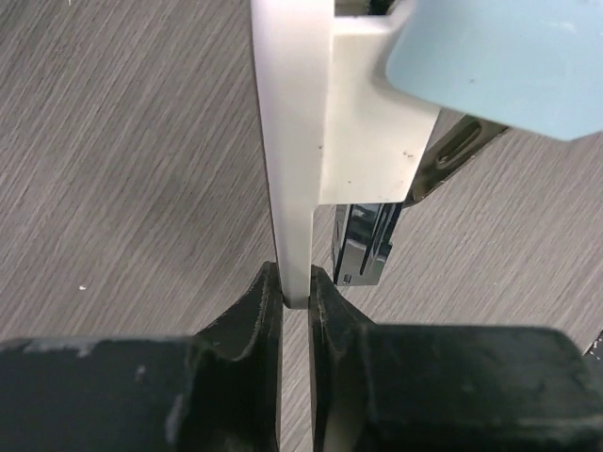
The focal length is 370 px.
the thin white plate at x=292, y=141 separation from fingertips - 0.099 m.
